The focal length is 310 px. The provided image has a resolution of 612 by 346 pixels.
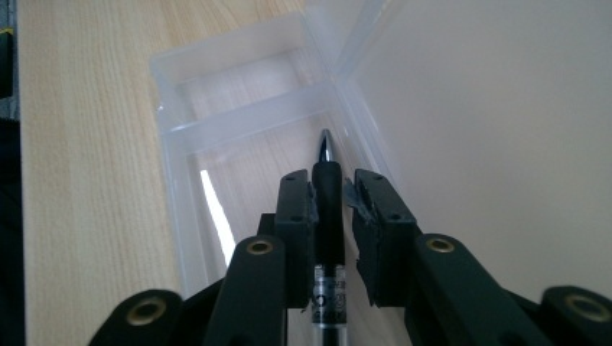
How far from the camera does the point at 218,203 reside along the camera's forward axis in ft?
0.420

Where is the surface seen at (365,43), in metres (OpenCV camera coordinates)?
(0.030, -0.064, 0.155)

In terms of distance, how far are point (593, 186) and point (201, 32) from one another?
19.0 cm

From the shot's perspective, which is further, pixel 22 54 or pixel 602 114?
pixel 22 54

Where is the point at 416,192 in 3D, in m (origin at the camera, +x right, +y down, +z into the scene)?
(0.044, 0.008, 0.123)

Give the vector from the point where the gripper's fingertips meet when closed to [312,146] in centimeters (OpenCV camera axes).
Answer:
(-0.6, -1.8, 2.0)

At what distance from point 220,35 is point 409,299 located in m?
0.153

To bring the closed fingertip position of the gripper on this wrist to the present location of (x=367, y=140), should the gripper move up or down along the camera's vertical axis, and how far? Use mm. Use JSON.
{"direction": "up", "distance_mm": 20}

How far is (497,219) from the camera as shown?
11.6cm

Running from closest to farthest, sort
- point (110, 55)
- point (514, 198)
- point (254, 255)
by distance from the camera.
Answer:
point (254, 255) → point (514, 198) → point (110, 55)

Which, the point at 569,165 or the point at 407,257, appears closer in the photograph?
the point at 407,257

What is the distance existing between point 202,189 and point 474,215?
0.108 metres

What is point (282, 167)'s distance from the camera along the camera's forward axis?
0.132 metres

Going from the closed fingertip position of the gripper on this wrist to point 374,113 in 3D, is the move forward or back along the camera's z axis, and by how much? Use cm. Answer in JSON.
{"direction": "forward", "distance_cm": 2.6}

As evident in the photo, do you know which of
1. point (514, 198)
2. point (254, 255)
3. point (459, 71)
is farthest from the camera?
point (459, 71)

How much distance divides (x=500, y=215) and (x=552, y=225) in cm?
1.8

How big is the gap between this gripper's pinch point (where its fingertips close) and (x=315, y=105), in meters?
0.048

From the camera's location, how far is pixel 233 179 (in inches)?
5.19

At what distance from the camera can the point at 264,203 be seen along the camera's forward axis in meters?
0.127

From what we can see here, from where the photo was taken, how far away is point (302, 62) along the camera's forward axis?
0.503 ft

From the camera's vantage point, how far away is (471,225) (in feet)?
0.382

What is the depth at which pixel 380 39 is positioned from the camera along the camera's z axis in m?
0.155

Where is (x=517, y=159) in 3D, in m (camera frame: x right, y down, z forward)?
(0.085, -0.005, 0.125)

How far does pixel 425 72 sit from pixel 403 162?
1.88 inches

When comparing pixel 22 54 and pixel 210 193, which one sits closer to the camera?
pixel 210 193

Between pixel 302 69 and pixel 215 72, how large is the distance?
0.043 m

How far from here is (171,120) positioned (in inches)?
5.74
